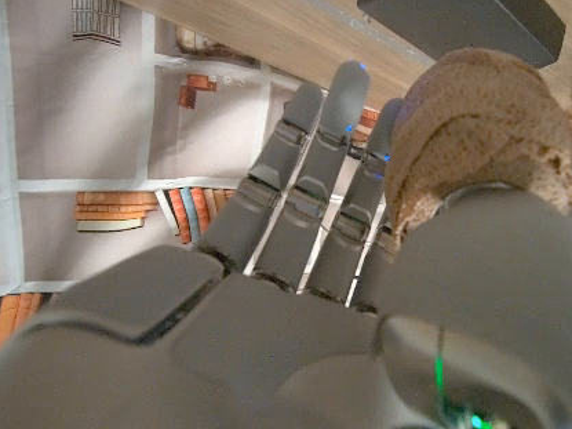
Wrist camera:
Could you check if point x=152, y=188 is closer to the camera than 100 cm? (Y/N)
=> Y
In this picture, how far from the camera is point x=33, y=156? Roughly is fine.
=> ~56 cm
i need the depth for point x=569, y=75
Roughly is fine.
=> ~31 cm
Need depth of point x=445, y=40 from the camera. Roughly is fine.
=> ~28 cm
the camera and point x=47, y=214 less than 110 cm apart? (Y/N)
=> Y
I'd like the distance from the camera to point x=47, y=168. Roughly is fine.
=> ~57 cm
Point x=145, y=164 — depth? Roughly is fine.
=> ~59 cm
